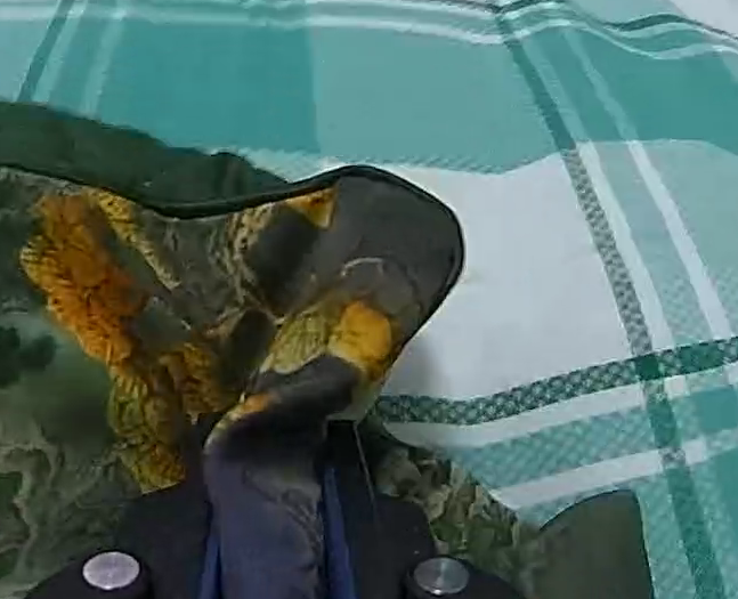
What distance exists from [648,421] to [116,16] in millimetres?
198

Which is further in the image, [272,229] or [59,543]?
[272,229]

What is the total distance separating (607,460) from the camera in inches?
4.95

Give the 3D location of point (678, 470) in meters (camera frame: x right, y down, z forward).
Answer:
(0.060, 0.033, 0.124)

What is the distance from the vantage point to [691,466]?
0.408ft

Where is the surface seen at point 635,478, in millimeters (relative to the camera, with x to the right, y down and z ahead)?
(51, 34, 123)

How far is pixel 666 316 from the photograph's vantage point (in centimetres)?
14.7

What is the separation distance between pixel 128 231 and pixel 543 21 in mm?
169

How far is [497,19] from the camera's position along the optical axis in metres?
0.22

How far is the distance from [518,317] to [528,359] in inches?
0.40

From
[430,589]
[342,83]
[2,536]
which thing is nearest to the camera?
[430,589]

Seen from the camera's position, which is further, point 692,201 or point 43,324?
point 692,201

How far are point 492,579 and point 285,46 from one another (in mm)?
171

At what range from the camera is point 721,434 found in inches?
5.07

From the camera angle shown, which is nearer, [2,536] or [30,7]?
[2,536]

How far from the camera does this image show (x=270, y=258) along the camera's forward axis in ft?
0.40

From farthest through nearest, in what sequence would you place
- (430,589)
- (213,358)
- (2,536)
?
(213,358) > (2,536) > (430,589)

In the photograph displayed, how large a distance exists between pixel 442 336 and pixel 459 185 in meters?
0.04

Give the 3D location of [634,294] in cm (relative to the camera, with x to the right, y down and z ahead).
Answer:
(6.0, 0.0, 14.9)

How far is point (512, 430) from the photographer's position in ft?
0.42

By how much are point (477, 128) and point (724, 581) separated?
12.6 cm

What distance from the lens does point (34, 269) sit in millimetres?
116

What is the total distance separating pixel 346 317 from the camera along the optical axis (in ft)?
0.35
